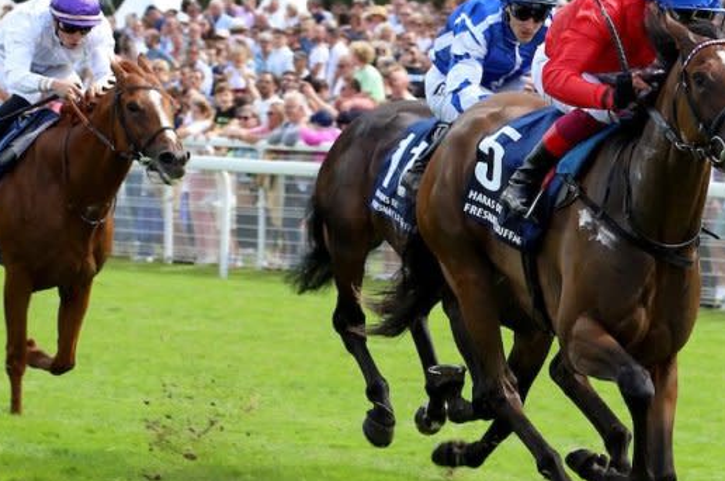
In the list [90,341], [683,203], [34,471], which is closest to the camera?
[683,203]

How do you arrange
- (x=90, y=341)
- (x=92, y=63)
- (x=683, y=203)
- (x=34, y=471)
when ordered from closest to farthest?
(x=683, y=203) → (x=34, y=471) → (x=92, y=63) → (x=90, y=341)

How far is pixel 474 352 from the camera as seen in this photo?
15201mm

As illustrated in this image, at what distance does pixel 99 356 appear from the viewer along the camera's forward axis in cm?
2278

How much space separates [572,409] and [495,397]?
17.5ft

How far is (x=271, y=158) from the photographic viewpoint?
104 feet

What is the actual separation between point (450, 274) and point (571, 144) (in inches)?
67.7

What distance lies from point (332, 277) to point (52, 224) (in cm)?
181

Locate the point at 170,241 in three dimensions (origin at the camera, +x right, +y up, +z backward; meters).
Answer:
(-1.62, -0.01, -32.79)

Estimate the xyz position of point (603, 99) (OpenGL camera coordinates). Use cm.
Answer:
(78, 46, -1268)

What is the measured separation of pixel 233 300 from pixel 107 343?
4.45m

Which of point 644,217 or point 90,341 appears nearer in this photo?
point 644,217

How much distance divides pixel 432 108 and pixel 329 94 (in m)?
16.7

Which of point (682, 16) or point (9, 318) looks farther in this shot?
point (9, 318)

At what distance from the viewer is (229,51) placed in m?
36.8

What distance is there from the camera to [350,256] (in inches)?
731

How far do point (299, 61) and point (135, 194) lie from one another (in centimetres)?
387

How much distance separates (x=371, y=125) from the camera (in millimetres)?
18437

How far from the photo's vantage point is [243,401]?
64.8 feet

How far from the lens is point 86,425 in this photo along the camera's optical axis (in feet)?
59.4

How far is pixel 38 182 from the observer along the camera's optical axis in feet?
59.6

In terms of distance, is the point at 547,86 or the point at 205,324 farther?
the point at 205,324

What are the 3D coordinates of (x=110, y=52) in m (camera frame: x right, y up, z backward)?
(-1.21, 0.90, -18.73)
